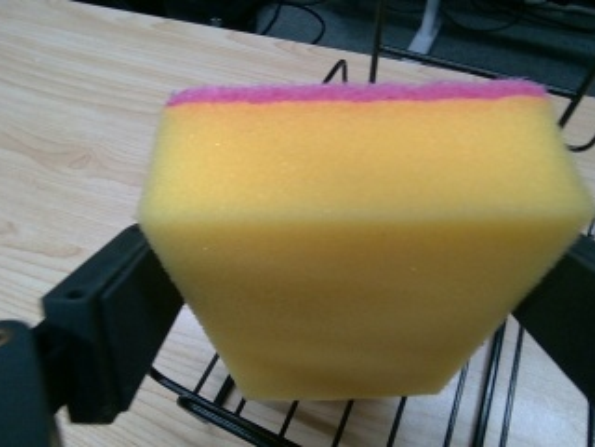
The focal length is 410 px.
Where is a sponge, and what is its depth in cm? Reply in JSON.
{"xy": [363, 211], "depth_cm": 5.2}
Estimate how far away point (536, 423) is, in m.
0.171
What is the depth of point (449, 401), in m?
0.176
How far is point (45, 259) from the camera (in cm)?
22.4
